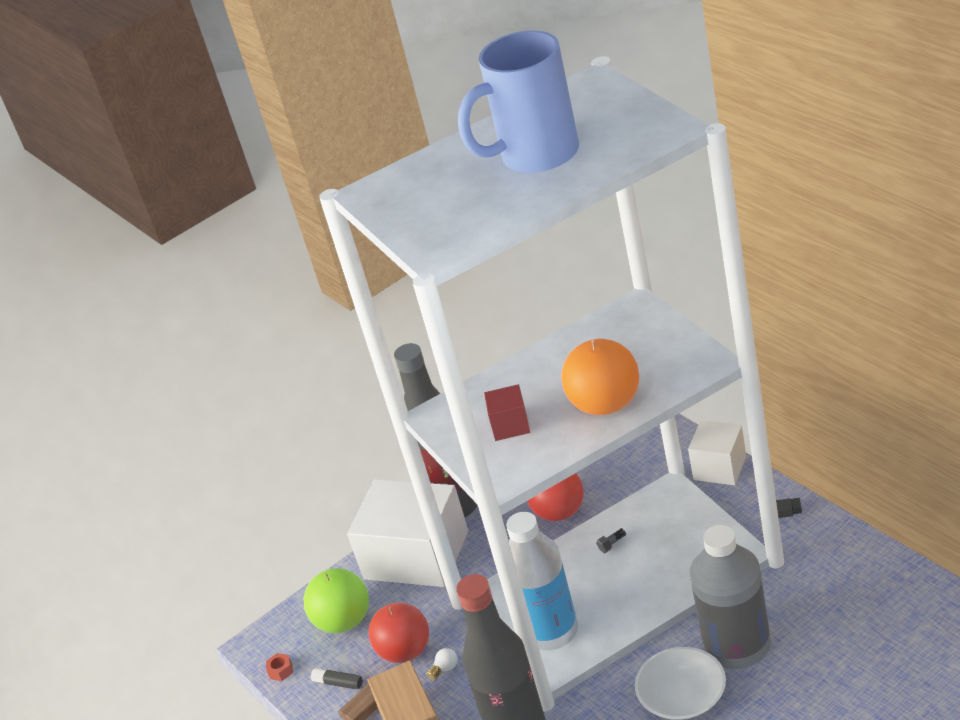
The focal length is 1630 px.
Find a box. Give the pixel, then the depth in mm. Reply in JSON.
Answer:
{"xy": [403, 533], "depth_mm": 1778}

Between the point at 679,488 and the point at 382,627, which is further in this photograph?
the point at 679,488

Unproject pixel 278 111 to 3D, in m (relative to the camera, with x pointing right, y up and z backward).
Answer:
(-0.407, 0.502, -3.302)

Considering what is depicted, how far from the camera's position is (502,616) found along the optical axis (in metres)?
1.74

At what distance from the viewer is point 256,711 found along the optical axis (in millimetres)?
2758

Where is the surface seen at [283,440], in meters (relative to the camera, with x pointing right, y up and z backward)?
(-0.397, -0.162, -3.299)

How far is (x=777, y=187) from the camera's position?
1.98 meters

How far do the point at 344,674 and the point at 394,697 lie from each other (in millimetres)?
105

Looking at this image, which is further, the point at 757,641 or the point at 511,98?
the point at 757,641

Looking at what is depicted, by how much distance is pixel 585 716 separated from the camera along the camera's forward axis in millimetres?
1629

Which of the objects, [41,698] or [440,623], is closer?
[440,623]

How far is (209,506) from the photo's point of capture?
3190 millimetres

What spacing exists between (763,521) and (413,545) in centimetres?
37.7

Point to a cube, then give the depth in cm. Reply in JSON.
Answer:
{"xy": [717, 452], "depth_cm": 181.1}

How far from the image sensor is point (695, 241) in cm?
352.8

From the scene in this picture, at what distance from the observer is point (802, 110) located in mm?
1868

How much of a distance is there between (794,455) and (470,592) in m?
0.93

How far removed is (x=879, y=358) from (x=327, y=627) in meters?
0.76

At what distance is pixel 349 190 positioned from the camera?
1449 mm
